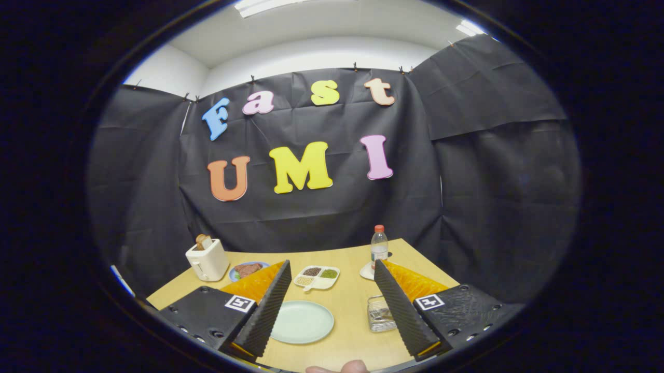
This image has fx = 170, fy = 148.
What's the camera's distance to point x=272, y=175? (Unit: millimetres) 924 mm
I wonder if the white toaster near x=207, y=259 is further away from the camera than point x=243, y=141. Nope
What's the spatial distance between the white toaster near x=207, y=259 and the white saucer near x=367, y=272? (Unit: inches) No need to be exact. 24 in
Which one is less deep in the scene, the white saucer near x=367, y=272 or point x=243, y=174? The white saucer near x=367, y=272
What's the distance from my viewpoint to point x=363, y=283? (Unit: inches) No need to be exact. 20 in
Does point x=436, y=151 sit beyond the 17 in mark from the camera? Yep
